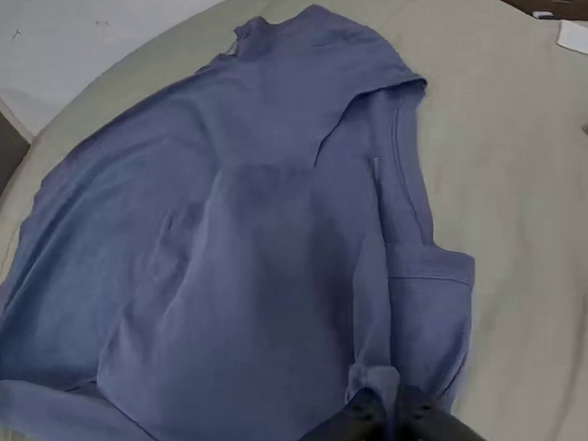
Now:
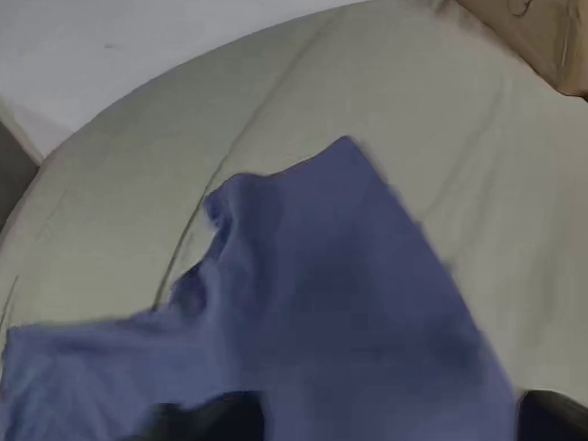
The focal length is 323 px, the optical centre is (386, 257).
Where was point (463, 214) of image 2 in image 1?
[391, 35]
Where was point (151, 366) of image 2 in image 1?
[183, 131]
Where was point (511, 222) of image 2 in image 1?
[421, 34]
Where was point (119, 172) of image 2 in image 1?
[130, 91]
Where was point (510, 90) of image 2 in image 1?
out of view
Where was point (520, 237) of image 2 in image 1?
[427, 38]
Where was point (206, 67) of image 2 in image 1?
[192, 24]
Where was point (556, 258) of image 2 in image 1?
[450, 42]
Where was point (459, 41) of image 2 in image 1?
out of view
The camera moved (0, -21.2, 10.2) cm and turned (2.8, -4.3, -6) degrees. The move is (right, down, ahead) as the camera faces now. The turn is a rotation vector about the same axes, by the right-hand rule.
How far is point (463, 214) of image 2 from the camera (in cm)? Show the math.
Match in image 1: (391, 35)
Lens distortion: too large to triangulate
Depth by eye ≈ 23.1 cm
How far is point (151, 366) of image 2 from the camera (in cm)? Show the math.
Match in image 1: (183, 131)
Lens distortion: too large to triangulate
Depth by eye ≈ 18.5 cm
